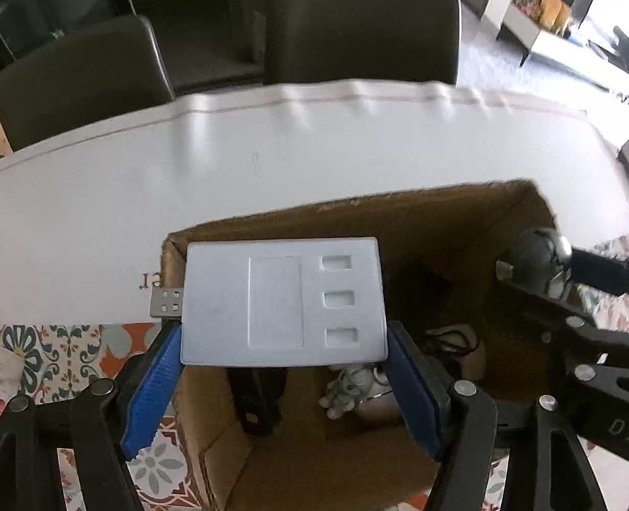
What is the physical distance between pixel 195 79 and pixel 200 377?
161.9 centimetres

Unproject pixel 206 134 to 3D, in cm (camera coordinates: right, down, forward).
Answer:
(-13.1, -15.0, 35.4)

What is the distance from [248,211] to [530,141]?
1.453ft

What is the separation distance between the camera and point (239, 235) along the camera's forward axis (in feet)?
0.517

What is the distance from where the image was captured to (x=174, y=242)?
0.147m

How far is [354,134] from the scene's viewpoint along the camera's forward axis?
36.6cm

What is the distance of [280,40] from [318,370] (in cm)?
53.2

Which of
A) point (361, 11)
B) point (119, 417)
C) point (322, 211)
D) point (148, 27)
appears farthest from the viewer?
point (361, 11)

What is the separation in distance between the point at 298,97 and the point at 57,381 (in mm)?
458

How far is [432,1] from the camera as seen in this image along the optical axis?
41.9cm

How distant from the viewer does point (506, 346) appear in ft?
0.749

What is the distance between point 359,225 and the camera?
0.576 feet

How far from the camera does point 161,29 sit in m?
1.539

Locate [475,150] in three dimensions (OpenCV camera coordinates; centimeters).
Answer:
(22.2, -13.9, 37.5)

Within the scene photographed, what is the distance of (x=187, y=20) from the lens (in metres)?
1.576

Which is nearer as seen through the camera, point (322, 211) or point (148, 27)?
point (322, 211)

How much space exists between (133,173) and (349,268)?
1.089 feet

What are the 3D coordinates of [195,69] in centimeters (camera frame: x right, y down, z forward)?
(-61.3, -98.6, 137.7)

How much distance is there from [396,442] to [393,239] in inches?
5.68

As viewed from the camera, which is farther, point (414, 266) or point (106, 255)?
point (106, 255)

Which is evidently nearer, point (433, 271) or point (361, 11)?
point (433, 271)

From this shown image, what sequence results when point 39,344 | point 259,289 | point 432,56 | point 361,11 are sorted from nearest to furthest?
point 259,289 < point 39,344 < point 361,11 < point 432,56

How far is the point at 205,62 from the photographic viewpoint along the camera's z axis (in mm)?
1396
